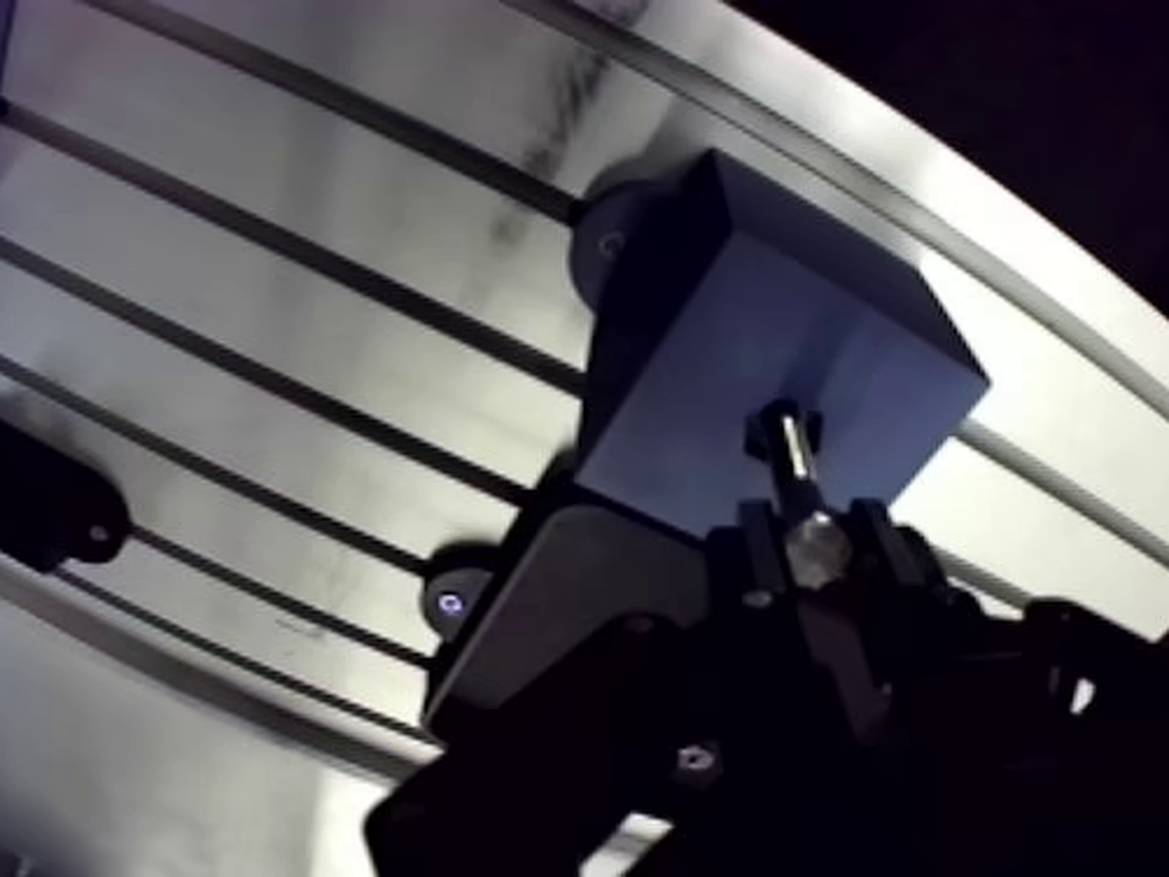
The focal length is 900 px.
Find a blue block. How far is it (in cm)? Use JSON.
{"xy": [764, 309], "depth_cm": 19.5}
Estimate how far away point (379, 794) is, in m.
0.396
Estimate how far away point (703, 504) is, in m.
0.224
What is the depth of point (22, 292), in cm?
26.0
